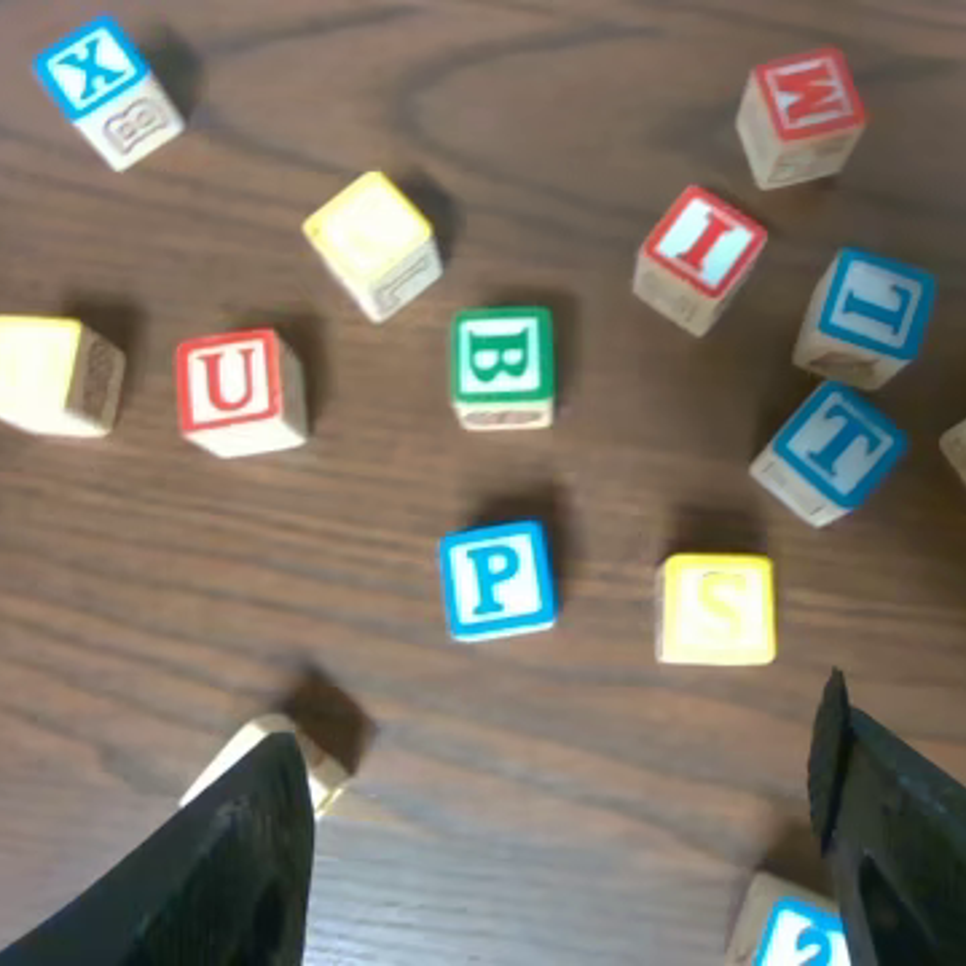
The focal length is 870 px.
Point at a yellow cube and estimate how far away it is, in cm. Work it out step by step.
Location: (717, 586)
Opposite edges: (658, 609), (774, 609)
Apparent size = 774 - 658 = 116 px
Actual size ~ 3.2 cm
Depth = focal length * actual size / apparent size = 870 * 3.2 / 116 = 24.0 cm
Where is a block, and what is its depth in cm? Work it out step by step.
Location: (699, 253)
Opposite edges: (660, 312), (730, 207)
Apparent size = sqrt((730 - 660)**2 + (312 - 207)**2) = 126 px
Actual size ~ 3.9 cm
Depth = focal length * actual size / apparent size = 870 * 3.9 / 126 = 26.9 cm
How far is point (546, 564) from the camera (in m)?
0.249
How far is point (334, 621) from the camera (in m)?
0.276
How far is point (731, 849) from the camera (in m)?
0.260
